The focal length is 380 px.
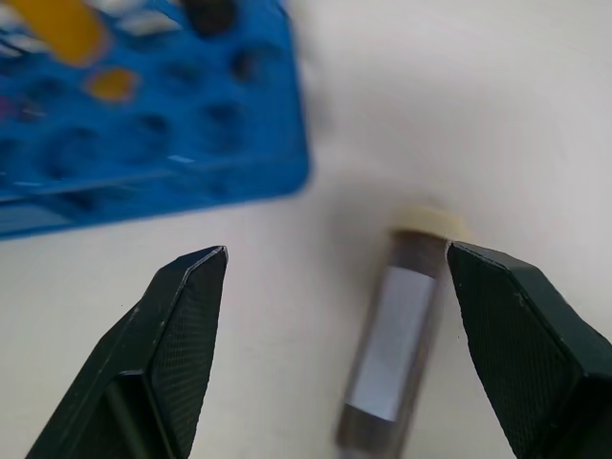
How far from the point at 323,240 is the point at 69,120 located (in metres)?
0.132

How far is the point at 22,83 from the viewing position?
18.6 centimetres

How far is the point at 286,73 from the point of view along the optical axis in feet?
0.566

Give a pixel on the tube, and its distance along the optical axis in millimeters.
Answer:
(397,339), 146 millimeters

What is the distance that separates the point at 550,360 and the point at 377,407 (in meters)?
0.089

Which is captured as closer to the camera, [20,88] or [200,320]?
[200,320]

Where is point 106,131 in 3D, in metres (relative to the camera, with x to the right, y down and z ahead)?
(-0.088, -0.044, 0.171)

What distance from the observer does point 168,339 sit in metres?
0.064

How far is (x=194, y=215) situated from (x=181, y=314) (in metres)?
0.134

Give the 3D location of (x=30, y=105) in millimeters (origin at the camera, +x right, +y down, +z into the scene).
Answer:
(-131, -59, 181)

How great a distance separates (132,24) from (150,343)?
188 millimetres

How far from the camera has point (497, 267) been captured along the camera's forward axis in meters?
0.077

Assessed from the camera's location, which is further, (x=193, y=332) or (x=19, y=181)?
(x=19, y=181)

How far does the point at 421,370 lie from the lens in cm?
15.3

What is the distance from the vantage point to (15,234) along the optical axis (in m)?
0.200

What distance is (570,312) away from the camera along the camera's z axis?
6.5cm

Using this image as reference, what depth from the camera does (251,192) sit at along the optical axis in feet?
0.619

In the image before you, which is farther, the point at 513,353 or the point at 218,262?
the point at 218,262
